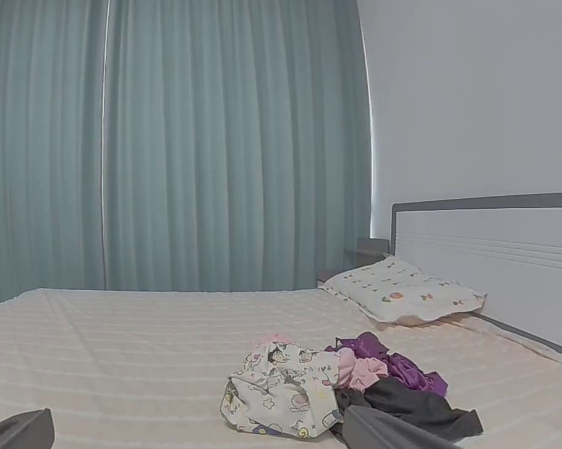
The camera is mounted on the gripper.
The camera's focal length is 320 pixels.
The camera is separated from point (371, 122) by 2.1 meters.
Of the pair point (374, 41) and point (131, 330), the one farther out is point (374, 41).
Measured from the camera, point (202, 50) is 1.9 meters away.
